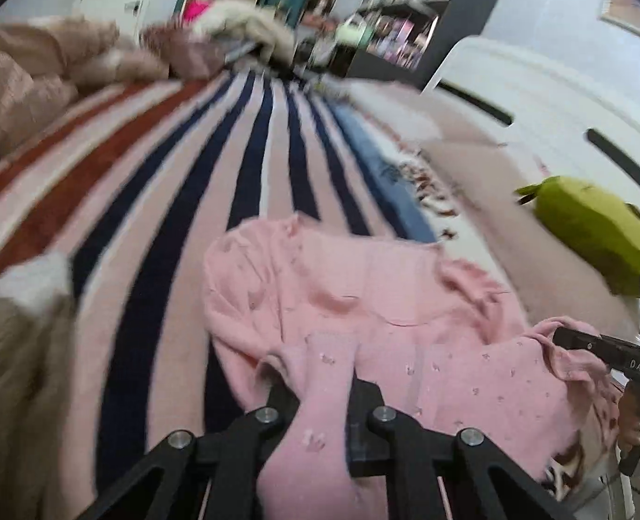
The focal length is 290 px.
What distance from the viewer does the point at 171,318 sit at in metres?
0.175

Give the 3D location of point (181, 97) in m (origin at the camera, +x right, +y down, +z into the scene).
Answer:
(-0.337, -0.406, 0.560)

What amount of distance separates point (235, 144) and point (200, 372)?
381mm

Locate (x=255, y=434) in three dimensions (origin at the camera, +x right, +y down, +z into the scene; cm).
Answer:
(-1.9, 4.9, 6.9)

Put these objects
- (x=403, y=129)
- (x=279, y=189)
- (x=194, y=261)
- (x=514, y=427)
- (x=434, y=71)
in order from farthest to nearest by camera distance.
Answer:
(x=434, y=71) > (x=403, y=129) > (x=279, y=189) > (x=194, y=261) > (x=514, y=427)

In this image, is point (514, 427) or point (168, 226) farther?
point (168, 226)

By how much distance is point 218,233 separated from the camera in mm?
256

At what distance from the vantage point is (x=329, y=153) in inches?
20.35

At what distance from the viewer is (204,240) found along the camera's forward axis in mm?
242

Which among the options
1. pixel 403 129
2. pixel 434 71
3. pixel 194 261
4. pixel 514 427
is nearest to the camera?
pixel 514 427

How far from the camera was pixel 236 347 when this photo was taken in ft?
0.540

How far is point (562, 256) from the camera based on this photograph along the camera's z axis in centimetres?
36.4

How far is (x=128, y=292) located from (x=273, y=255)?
125 millimetres

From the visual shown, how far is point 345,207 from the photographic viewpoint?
1.234 feet

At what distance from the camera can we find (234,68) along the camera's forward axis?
1.342 meters

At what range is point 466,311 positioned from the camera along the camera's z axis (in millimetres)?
262

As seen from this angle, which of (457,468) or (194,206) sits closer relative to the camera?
(457,468)

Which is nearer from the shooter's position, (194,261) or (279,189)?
(194,261)

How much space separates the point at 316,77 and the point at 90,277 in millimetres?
1137

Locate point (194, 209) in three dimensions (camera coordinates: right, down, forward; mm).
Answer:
(-129, -54, 272)

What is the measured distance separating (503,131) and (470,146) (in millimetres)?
336

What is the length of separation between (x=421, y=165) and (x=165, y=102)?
24.96 inches

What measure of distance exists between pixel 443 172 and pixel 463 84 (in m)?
0.795
